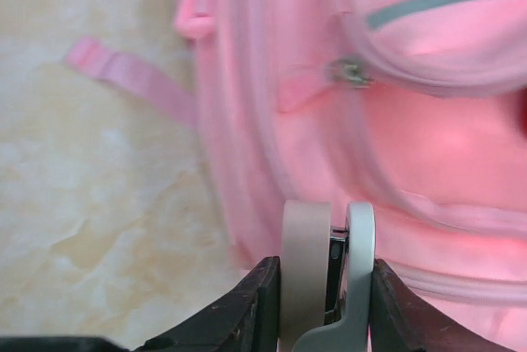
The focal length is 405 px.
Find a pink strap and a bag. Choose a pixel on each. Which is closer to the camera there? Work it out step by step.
Pink strap: pixel (121, 73), depth: about 29.6 cm
Bag: pixel (481, 171), depth: about 20.2 cm
Compare the depths: 20.2 < 29.6
Closer to the camera: bag
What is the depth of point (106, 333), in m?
0.262
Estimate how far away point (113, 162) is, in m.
0.283
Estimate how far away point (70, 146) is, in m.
0.277
